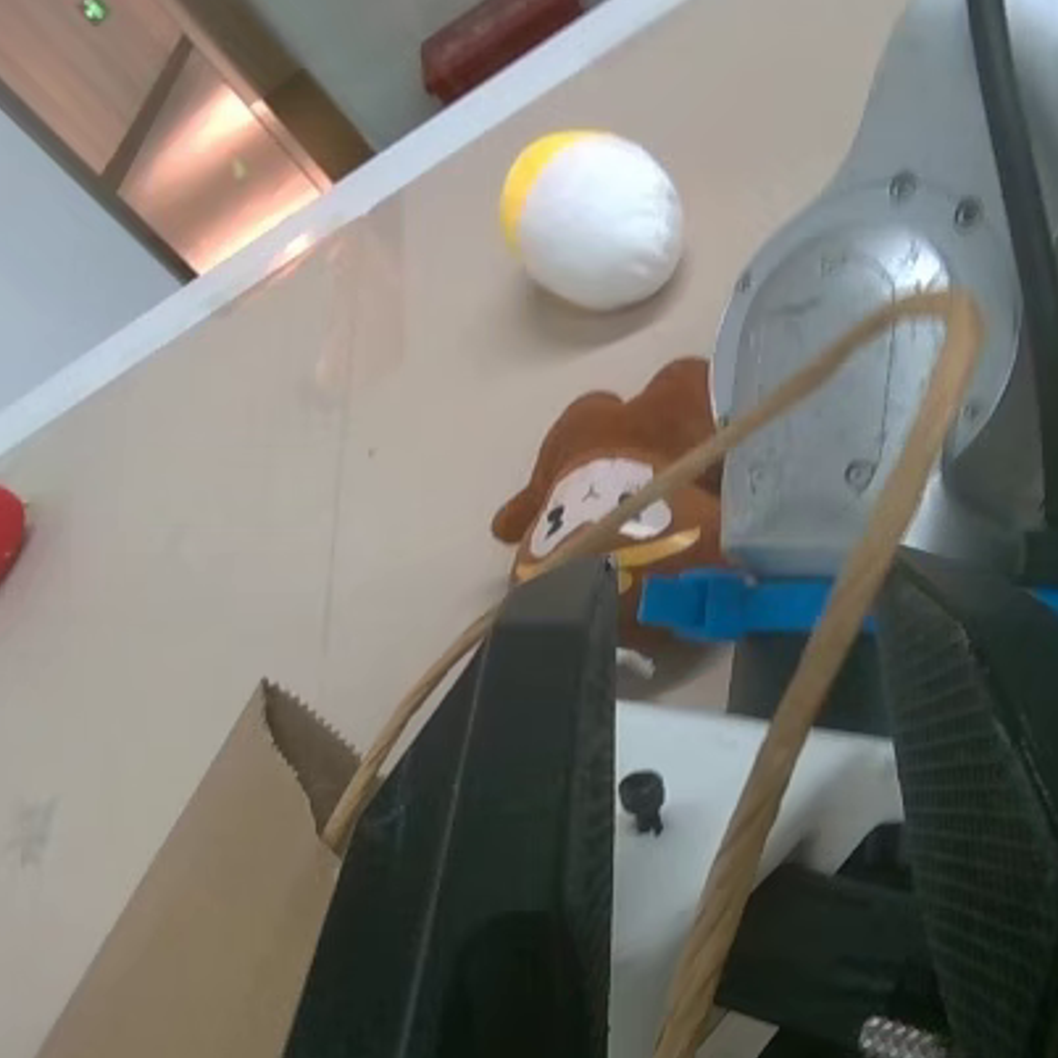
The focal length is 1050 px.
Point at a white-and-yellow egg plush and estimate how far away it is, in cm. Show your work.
Location: (590, 209)
Opposite edges: (503, 221), (682, 221)
Apparent size = 682 - 503 = 179 px
True size ≈ 7.4 cm
Distance from the camera = focal length * true size / apparent size = 1050 * 7.4 / 179 = 43.4 cm
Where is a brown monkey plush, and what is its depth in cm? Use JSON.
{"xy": [609, 440], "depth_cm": 32.3}
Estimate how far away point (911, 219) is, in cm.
17.0
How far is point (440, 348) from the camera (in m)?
0.49
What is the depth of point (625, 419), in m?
0.33
